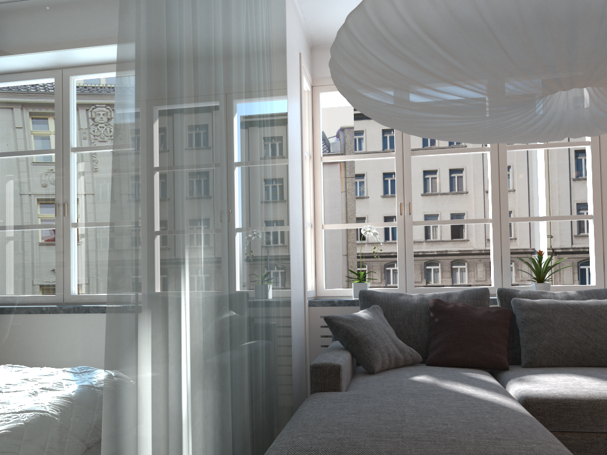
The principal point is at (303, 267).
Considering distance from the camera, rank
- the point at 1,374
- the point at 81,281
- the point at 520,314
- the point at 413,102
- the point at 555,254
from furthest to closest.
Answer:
the point at 555,254
the point at 520,314
the point at 413,102
the point at 81,281
the point at 1,374

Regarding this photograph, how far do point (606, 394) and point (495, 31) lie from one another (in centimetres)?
185

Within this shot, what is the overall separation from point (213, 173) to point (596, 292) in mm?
2550

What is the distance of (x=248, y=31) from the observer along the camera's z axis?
233cm

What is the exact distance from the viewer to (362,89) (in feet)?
5.26

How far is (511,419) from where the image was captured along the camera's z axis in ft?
6.16

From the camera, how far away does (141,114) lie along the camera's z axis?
1318mm

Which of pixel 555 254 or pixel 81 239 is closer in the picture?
pixel 81 239

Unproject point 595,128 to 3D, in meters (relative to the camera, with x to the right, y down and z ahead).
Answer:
(1.00, -0.47, 1.80)

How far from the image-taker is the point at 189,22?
5.40 ft

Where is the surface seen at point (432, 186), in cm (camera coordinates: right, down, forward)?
(1429, -887, 5811)

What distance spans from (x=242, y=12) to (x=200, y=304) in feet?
4.37

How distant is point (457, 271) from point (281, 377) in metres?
56.3

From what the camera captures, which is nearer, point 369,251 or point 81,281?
point 81,281

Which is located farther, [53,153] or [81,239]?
[81,239]

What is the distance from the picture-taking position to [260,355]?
2.40 metres

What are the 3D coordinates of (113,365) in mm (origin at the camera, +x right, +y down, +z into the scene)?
(-420, 219, 1158)

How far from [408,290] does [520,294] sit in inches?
34.7

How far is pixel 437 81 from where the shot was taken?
4.65ft

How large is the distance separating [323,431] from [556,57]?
1296 mm

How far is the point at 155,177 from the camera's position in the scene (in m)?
1.38

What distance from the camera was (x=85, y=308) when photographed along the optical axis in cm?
106

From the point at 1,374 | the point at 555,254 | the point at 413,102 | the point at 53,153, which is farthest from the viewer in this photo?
the point at 555,254
